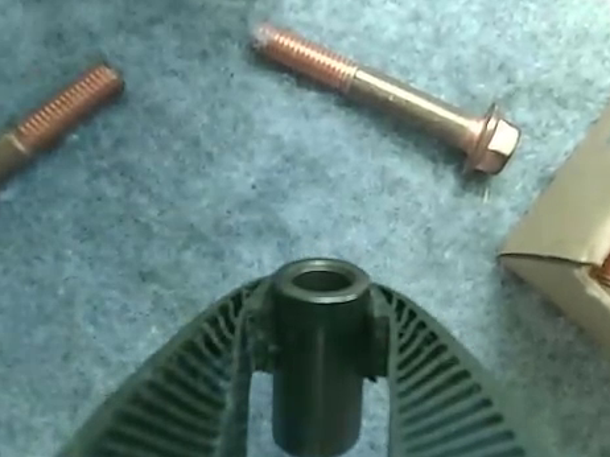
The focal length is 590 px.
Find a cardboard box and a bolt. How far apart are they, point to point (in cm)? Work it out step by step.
Cardboard box: pixel (597, 175), depth ≈ 13.5 cm
Bolt: pixel (384, 101), depth ≈ 15.8 cm
Offset across the image ≈ 5.1 cm
Depth offset = 15.8 − 13.5 = 2.3 cm
Straight-line distance = √(offset across the image² + depth offset²) = √(5.1² + 2.3²) = 5.6 cm
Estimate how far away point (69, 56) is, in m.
0.158
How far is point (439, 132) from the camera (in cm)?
15.8
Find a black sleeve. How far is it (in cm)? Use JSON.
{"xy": [314, 357], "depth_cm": 11.5}
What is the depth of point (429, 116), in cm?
15.7
